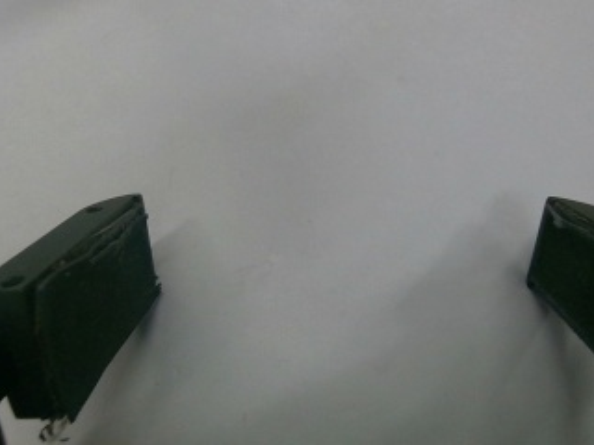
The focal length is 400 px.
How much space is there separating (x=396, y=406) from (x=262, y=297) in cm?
3.9

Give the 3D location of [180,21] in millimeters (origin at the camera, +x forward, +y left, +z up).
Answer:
(137, 39, 68)

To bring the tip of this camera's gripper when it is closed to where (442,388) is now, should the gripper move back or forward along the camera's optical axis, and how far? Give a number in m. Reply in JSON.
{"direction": "back", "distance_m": 0.022}

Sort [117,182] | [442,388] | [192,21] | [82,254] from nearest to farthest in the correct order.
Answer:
[82,254] < [442,388] < [117,182] < [192,21]

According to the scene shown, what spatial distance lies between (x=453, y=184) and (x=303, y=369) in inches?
2.50

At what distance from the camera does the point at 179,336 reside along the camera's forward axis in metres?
0.096

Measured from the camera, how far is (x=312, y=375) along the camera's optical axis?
91 millimetres

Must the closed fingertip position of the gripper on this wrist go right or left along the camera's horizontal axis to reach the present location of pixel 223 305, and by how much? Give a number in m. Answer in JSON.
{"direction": "left", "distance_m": 0.033}

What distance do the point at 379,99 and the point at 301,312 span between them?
0.069 meters

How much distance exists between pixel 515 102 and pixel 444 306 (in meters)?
0.070

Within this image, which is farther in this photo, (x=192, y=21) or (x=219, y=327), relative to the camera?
(x=192, y=21)

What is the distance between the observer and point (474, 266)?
0.329 ft

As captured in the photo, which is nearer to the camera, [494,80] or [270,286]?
[270,286]

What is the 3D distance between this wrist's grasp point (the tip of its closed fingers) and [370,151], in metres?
0.024

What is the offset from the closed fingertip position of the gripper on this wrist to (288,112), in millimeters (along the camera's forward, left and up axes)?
(10, 18, 35)

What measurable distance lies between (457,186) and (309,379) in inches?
2.53

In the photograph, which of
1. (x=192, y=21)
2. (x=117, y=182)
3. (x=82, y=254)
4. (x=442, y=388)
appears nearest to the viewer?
(x=82, y=254)

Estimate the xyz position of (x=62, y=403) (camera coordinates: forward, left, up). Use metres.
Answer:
(0.061, 0.035, -0.027)

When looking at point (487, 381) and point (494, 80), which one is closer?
point (487, 381)

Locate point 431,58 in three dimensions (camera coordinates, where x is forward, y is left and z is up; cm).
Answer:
(12.9, -4.4, 5.4)

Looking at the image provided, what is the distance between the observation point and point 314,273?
0.101 m

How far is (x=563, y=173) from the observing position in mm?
110

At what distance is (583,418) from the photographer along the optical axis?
3.36 inches

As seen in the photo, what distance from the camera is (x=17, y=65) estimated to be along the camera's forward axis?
0.130 meters

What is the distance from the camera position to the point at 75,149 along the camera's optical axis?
0.117 meters

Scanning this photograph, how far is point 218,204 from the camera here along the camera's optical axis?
0.109 m

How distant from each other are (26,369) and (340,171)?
8.2 centimetres
